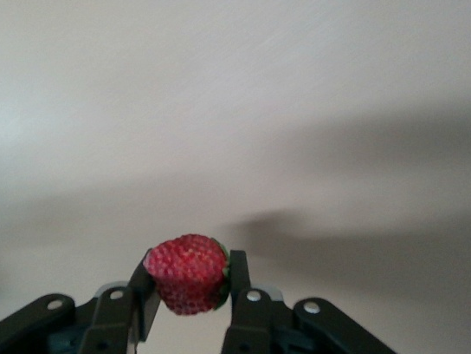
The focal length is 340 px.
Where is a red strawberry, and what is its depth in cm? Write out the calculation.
Pixel: (187, 265)
Opposite edges: (178, 238), (203, 311)
Size in the image = √((203 - 178)² + (311 - 238)²) = 77 px
Actual size ≈ 3.0 cm
Distance from the camera = focal length · actual size / size in the image = 340 · 3.0 / 77 = 13.2 cm
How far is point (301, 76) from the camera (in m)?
0.177
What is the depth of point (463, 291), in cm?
16.9
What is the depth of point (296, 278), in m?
0.199
